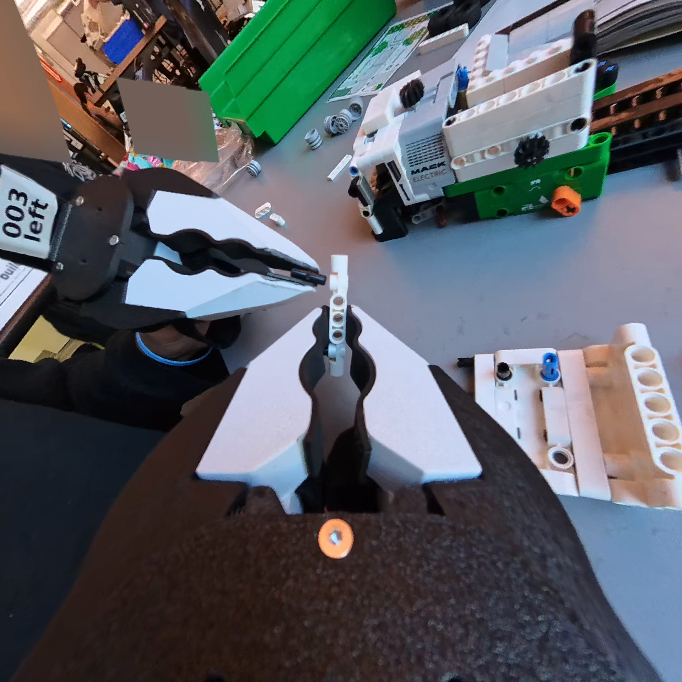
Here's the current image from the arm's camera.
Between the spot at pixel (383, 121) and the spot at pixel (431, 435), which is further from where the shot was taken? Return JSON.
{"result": "spot at pixel (383, 121)"}
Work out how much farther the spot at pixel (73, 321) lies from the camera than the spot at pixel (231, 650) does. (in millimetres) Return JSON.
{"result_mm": 996}
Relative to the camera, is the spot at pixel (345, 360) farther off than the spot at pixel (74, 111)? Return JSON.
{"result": false}
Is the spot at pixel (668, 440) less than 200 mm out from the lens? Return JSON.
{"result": true}
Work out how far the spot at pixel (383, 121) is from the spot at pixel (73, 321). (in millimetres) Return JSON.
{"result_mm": 1319}
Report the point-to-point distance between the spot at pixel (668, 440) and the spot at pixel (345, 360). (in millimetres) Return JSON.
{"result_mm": 140}
